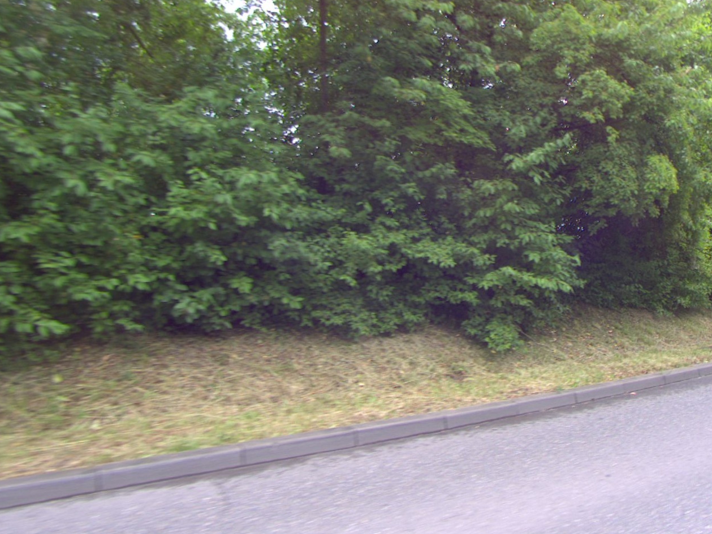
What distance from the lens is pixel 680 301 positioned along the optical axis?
38.9 ft

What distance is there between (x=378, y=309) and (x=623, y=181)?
4.22 metres

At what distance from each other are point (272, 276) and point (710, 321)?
10.8m

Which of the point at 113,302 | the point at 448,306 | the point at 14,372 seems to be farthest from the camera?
the point at 448,306

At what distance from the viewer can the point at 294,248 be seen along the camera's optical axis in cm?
692

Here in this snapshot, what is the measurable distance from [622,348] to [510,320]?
2.16 m

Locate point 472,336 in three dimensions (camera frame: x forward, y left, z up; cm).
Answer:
(847, -180, -103)

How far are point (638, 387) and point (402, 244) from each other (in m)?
3.63

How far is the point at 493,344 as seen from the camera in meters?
7.86

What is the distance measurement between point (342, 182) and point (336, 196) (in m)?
0.31

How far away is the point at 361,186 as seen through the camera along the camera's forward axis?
26.6 feet

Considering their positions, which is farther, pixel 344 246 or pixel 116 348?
pixel 344 246

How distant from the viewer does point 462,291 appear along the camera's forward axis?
8.06 m

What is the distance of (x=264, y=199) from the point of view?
260 inches

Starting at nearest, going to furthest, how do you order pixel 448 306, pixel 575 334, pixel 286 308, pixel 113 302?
pixel 113 302
pixel 286 308
pixel 448 306
pixel 575 334

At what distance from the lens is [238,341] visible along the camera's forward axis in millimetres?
6899

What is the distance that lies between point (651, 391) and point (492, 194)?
3.82m

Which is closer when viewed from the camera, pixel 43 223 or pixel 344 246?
pixel 43 223

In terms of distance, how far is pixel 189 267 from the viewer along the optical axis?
670 centimetres

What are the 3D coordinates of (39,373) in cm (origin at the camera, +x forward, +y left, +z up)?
(573, 311, -101)

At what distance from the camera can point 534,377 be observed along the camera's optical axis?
6.82m

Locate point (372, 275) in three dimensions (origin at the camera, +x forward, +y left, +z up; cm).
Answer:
(776, -24, -12)
